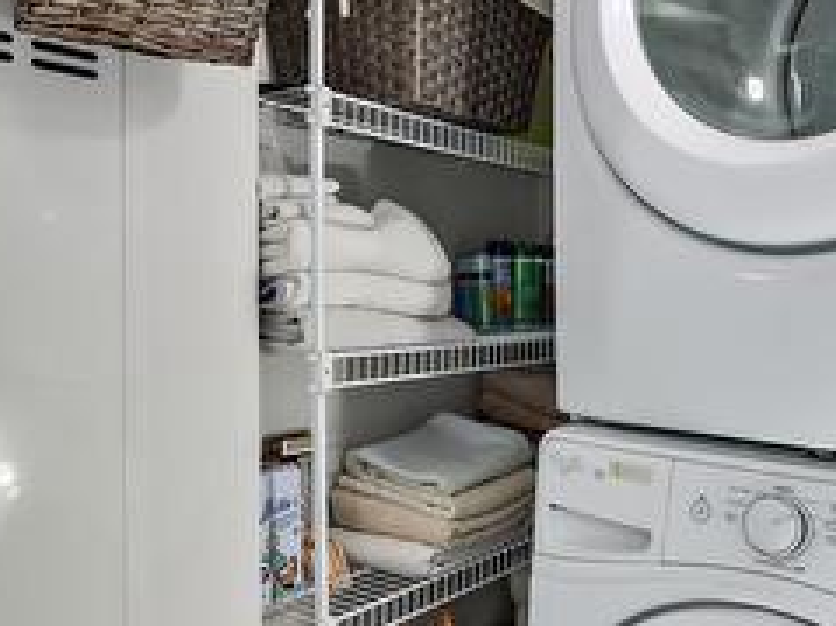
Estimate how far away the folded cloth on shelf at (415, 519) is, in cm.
142.0
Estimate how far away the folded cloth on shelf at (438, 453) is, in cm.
150.6
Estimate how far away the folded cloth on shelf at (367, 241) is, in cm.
131.4
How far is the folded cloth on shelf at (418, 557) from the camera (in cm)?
137.9
